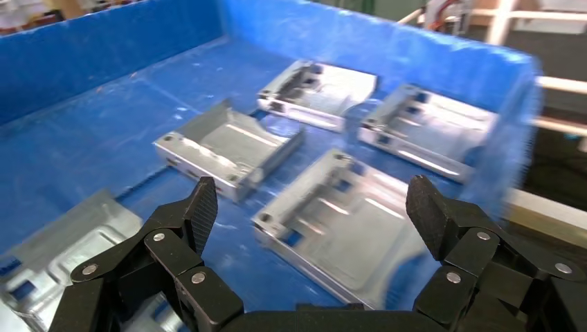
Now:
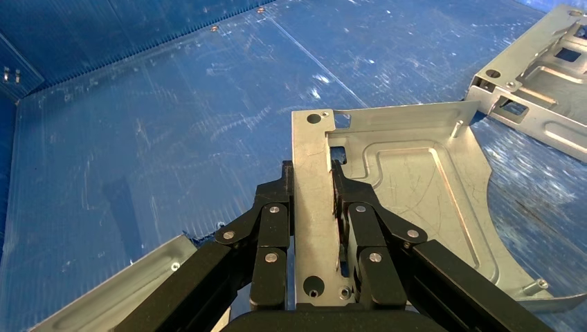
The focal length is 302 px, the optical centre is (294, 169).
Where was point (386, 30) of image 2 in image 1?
[218, 78]
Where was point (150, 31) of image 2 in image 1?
[47, 94]
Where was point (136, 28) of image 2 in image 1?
[35, 93]
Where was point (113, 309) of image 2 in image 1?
[65, 234]
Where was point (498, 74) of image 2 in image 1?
[269, 91]
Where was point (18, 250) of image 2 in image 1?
out of view
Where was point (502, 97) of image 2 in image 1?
[272, 102]
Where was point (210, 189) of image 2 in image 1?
[115, 173]
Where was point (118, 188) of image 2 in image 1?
[47, 187]
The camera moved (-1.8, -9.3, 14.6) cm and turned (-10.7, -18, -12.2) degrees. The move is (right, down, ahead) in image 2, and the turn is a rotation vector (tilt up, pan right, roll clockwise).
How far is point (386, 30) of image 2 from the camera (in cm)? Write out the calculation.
In image 1: (218, 78)
Lens distortion: small
Without the rotation = (218, 78) rotated by (10.7, 18, 12.2) degrees = (340, 10)
Shift in x = 340 - 386 = -46 px
Pixels from centre = 340 - 294 = 46 px
Depth = (focal length * move right - pixels from centre * move ahead) / shift = (302 * (-1.8) - 46 * 14.6) / (-46) = (-543.6 - 671.6) / (-46) = -1215.2 / (-46) = 26.4 cm
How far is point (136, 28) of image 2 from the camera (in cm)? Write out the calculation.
In image 1: (35, 93)
Lens distortion: small
Without the rotation = (35, 93) rotated by (10.7, 18, 12.2) degrees = (179, 10)
Shift in x = 179 - 136 = 43 px
Pixels from centre = 179 - 294 = -115 px
Depth = (focal length * move right - pixels from centre * move ahead) / shift = (302 * (-1.8) - (-115) * 14.6) / 43 = (-543.6 - (-1679)) / 43 = 1135.4 / 43 = 26.4 cm
